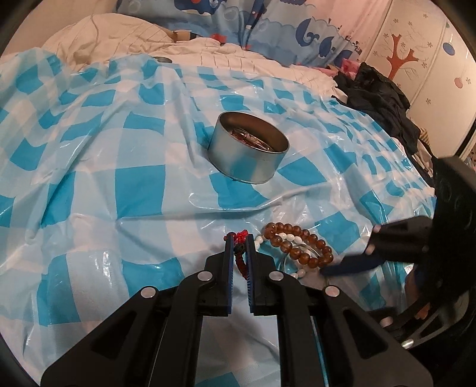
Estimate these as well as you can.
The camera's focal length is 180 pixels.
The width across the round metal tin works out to 8.9 cm.
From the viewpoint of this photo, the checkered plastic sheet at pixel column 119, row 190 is 16.1 cm away.
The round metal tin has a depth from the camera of 19.2 cm.
